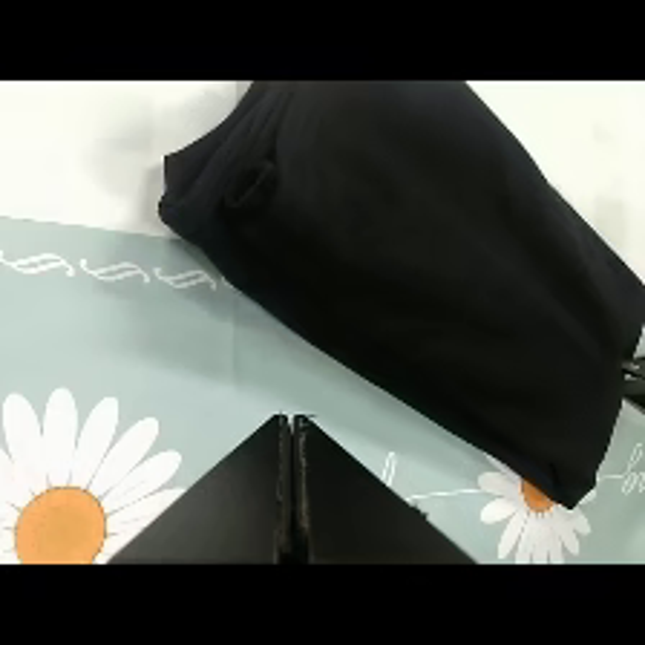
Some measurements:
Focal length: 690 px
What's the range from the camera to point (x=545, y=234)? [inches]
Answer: 18.0
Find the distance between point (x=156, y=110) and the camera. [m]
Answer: 0.330
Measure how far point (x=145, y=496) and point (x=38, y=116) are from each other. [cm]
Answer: 17.4
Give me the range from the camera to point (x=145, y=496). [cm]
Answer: 31.2
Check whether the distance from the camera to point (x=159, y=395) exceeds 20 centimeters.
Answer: Yes
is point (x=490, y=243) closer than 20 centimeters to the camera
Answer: No
